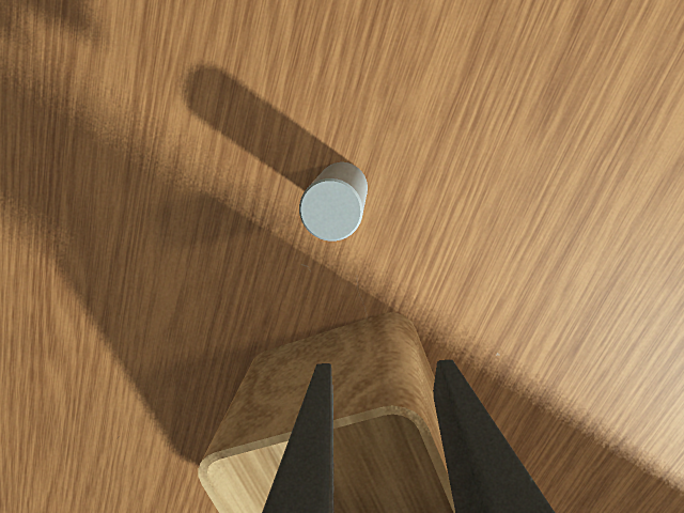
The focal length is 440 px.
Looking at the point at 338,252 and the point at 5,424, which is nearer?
the point at 338,252

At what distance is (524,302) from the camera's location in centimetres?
23.8

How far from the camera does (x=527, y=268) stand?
23.2 centimetres

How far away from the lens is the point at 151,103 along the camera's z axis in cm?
22.2

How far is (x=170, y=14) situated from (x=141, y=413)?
236mm

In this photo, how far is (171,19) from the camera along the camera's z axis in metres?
0.208

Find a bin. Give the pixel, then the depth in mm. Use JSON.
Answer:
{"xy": [363, 451], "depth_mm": 277}

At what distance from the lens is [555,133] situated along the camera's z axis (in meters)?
0.209

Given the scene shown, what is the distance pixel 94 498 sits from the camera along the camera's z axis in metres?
0.318

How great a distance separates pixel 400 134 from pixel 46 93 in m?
0.181

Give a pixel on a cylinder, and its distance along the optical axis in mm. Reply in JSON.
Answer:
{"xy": [335, 202], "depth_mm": 177}

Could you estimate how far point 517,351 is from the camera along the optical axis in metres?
0.248

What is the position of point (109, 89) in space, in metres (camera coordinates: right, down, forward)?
(-0.116, -0.084, 0.221)

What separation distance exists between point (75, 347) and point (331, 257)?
0.175 m

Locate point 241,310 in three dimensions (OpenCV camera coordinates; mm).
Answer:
(-58, 31, 256)

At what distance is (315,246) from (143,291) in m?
0.107

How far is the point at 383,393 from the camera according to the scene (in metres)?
0.180
